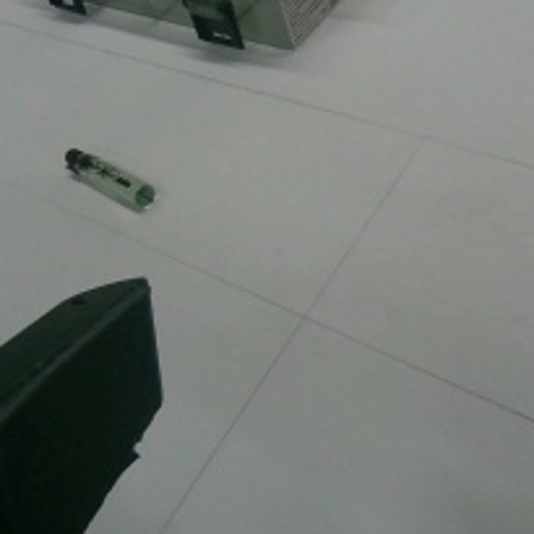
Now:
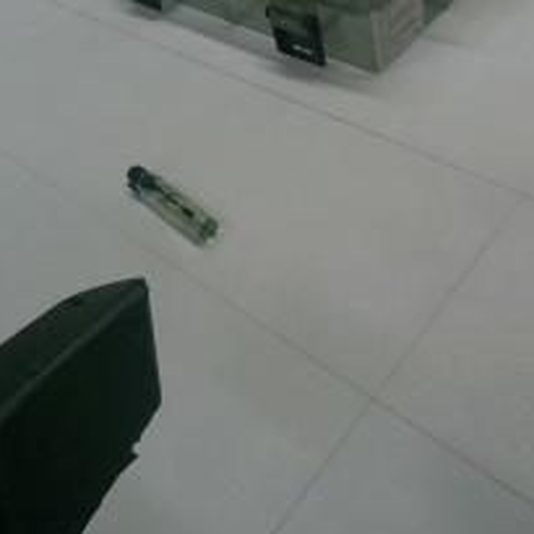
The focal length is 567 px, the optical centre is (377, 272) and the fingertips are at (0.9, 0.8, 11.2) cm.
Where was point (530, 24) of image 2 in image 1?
out of view
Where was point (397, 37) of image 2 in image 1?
[306, 16]
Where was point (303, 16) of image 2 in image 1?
[217, 2]
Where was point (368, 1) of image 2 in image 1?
out of view
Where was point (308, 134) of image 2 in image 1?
[232, 108]
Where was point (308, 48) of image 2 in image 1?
[227, 33]
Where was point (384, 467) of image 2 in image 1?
[318, 371]
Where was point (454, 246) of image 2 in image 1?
[367, 185]
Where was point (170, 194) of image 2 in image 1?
[105, 169]
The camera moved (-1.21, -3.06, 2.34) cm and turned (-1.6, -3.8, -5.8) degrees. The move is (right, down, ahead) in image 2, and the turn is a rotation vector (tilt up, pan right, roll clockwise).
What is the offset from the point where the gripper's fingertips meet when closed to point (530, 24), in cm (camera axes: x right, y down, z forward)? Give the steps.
Match in image 1: out of view, so can't triangulate
Depth ≈ 25.9 cm
Right of the camera = (x - centre x) × depth / focal length = (530 - 377) × 25.9 / 567 = 7.0 cm
Down from the camera = (y - centre y) × depth / focal length = (24 - 272) × 25.9 / 567 = -11.3 cm
Offset = (right, down, depth) - fingertips = (7.0, -11.3, 25.9) - (0.9, 0.8, 11.2) = (6.1, -12.1, 14.7) cm
If I closed now, would that point be between the fingertips? no
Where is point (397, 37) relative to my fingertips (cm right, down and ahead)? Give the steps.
Match in image 1: (306, 16)
Lens distortion: small
Without the rotation = (306, 16) rotated by (1.6, 3.8, 5.8) degrees = (370, -6)
Parallax in y = -6 - 37 = -43 px
Pixels from centre = -6 - 272 = -278 px
Depth = (focal length × move down - pixels from centre × move ahead) / parallax = (567 × (-3.06) - (-278) × 2.34) / (-43) = (-1735.02 - (-650.52)) / (-43) = -1084.5 / (-43) = 25.2 cm
Right of the camera = (x - centre x) × depth / focal length = (397 - 377) × 25.2 / 567 = 0.9 cm
Down from the camera = (y - centre y) × depth / focal length = (37 - 272) × 25.2 / 567 = -10.4 cm
Offset = (right, down, depth) - fingertips = (0.9, -10.4, 25.2) - (0.9, 0.8, 11.2) = (0.0, -11.2, 14.0) cm
If I closed now, would that point be between the fingertips? no
